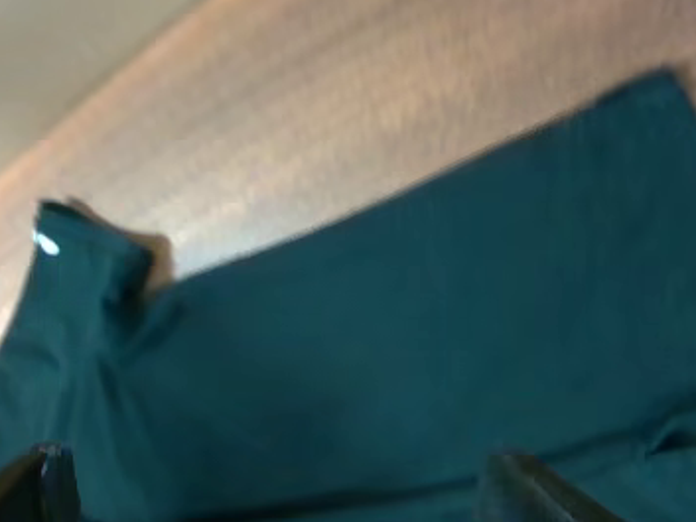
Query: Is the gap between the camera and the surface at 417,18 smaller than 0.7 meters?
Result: Yes
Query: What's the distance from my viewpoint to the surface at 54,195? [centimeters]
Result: Approximately 54.6 centimeters
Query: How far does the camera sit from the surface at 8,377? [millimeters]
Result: Approximately 533 millimeters
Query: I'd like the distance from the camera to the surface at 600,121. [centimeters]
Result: Approximately 33.1 centimeters
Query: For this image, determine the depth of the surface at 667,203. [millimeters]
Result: Approximately 313 millimeters
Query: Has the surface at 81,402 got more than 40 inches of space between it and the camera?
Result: No
